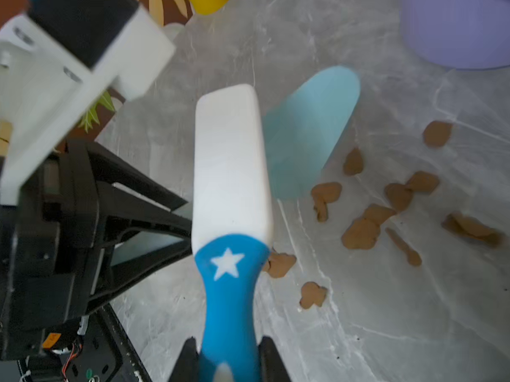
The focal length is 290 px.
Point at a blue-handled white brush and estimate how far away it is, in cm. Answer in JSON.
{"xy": [232, 219], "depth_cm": 11.3}
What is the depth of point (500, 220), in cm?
24.3
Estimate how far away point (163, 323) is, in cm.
34.7
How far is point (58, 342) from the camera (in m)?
0.362
